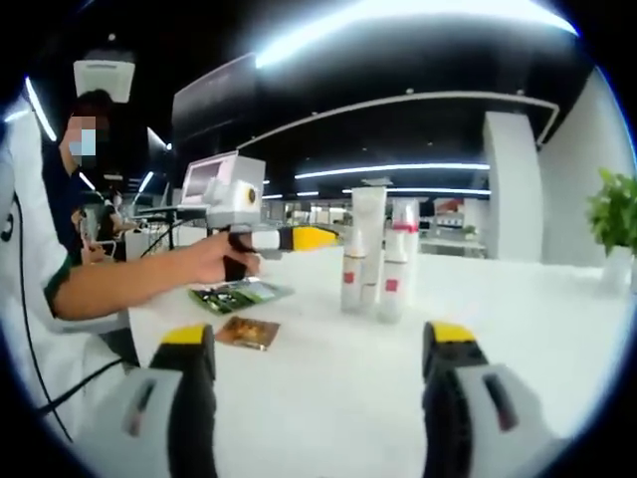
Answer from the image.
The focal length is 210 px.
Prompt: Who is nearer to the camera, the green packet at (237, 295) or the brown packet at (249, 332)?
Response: brown packet

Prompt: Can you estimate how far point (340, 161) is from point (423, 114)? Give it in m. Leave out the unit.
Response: 2.527

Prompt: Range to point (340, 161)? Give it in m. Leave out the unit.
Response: 4.788

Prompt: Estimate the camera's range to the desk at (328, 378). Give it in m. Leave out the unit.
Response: 0.143

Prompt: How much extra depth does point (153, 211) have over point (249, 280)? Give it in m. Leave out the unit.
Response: 0.202

